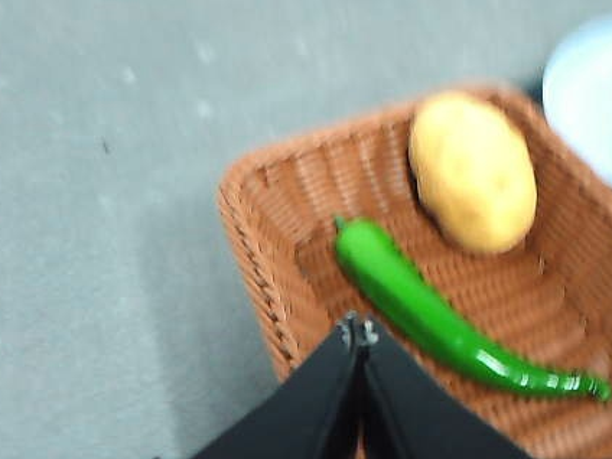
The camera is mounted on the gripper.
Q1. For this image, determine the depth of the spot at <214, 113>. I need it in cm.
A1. 51.5

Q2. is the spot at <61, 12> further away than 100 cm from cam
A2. No.

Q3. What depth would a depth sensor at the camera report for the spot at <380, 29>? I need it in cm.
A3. 56.4

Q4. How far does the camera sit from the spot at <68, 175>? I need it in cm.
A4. 48.7

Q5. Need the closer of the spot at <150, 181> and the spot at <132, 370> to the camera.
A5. spot at <132, 370>

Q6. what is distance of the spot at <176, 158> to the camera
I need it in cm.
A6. 48.6

